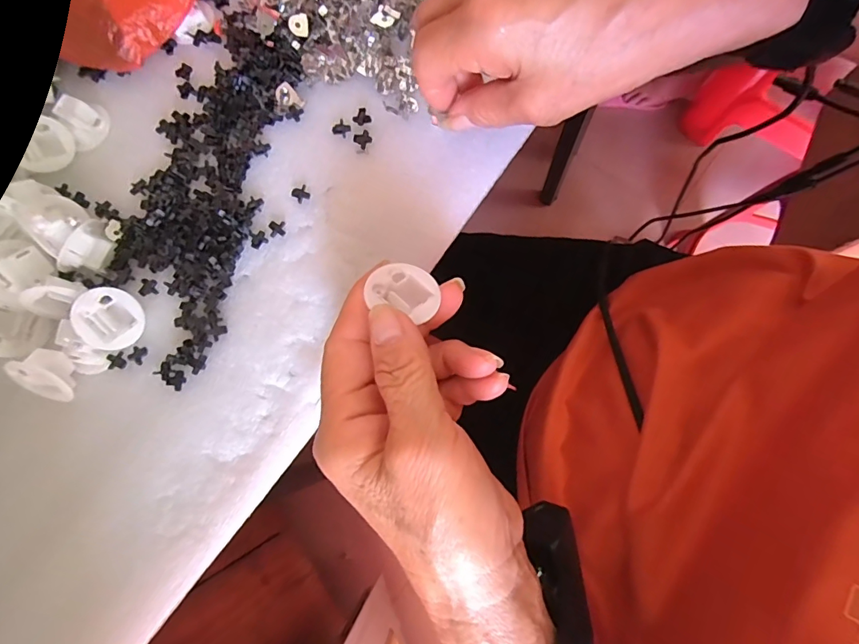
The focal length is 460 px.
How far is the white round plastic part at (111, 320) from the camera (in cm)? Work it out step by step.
Edges: (68, 319), (145, 319)
Actual size: about 4.1 cm
Size in pixels = 145 - 68 = 77 px
Depth = focal length * actual size / size in pixels = 460 * 4.1 / 77 = 24.5 cm
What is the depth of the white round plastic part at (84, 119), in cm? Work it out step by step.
Edges: (61, 94), (96, 147)
Actual size: about 3.9 cm
Size in pixels = sqrt((96 - 61)^2 + (147 - 94)^2) = 64 px
Depth = focal length * actual size / size in pixels = 460 * 3.9 / 64 = 28.0 cm
